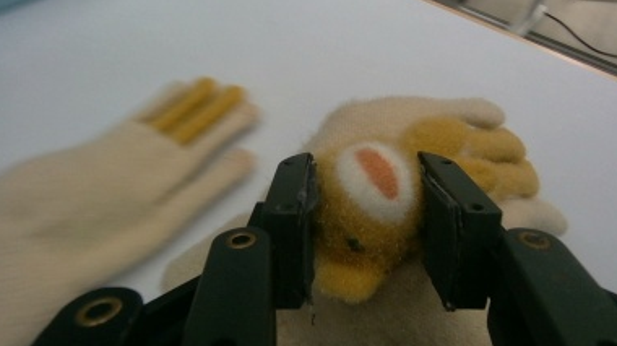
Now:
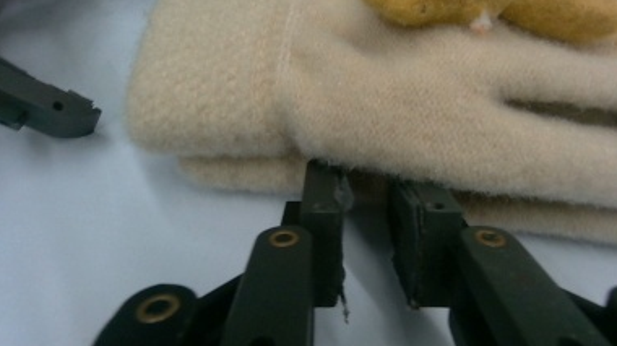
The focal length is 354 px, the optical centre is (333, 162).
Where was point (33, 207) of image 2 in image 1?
out of view
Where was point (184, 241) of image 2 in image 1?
out of view
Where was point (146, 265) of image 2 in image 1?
out of view
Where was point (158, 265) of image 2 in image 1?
out of view
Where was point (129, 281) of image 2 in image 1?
out of view
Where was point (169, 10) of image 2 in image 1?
out of view
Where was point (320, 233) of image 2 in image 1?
on the gripper
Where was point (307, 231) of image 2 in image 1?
on the gripper
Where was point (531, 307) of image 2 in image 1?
on the gripper
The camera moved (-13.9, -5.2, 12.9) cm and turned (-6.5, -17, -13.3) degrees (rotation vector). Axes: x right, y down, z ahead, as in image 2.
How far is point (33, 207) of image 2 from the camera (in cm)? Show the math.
Same point in image 1: out of view, so can't triangulate
Estimated depth ≈ 12.4 cm
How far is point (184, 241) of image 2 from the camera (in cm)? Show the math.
Same point in image 1: out of view, so can't triangulate
Estimated depth ≈ 11.6 cm
